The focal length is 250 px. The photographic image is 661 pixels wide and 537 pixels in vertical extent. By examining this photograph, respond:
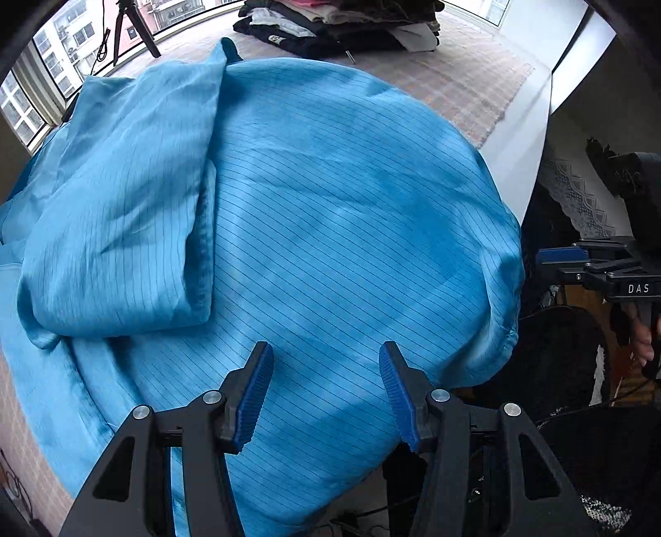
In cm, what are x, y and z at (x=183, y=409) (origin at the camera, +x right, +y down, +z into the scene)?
(-4.9, 4.4, 6.8)

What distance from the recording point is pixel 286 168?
14.4 centimetres

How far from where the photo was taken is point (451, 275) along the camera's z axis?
136mm

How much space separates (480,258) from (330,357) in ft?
0.331

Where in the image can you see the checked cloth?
(462,83)

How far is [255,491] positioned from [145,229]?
166 mm

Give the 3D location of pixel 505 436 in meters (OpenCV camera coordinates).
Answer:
(0.052, 0.046, 0.050)

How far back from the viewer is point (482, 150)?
20.2cm

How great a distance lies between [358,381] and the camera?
0.121 meters

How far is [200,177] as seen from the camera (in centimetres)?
14.0

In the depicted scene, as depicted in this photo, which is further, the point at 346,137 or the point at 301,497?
the point at 346,137

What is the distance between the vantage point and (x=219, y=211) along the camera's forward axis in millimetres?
139

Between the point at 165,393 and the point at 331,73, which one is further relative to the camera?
the point at 331,73

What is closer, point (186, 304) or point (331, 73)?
point (186, 304)

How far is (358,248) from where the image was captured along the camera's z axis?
0.138m

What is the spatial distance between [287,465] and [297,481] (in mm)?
12

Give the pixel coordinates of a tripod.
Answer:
(136, 24)

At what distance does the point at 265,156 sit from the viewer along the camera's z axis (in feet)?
0.477

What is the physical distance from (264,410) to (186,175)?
0.482 feet
